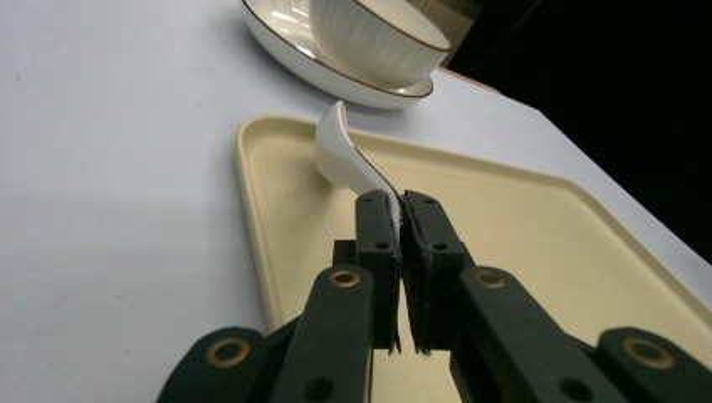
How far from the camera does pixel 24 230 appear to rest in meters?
0.11

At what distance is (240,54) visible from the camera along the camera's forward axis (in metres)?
0.27

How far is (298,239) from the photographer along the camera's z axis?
0.532 feet

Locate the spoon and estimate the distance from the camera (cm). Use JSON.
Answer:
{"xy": [340, 155], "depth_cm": 15.6}

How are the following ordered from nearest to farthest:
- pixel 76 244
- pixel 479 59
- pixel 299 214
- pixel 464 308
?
pixel 464 308, pixel 76 244, pixel 299 214, pixel 479 59

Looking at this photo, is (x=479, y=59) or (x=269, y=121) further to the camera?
(x=479, y=59)

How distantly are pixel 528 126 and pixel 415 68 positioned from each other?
33.9 cm

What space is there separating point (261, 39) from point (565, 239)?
0.28 meters

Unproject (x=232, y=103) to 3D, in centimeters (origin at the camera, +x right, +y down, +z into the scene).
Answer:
(-7.4, -5.9, 21.7)

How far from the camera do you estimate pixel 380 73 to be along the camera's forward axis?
262mm

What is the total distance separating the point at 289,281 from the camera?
144 mm

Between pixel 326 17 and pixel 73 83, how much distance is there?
153mm

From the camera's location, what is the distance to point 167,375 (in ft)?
0.34

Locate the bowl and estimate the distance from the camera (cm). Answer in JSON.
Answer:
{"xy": [378, 32], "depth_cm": 23.7}

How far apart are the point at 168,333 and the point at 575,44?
1259 mm

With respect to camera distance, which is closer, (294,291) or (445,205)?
(294,291)

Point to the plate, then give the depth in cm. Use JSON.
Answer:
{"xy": [294, 51], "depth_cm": 23.9}

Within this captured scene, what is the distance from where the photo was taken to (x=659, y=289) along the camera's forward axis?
31.4cm

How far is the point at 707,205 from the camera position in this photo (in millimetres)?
753

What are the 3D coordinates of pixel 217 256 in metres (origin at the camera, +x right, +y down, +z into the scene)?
(-0.053, 0.021, 0.139)
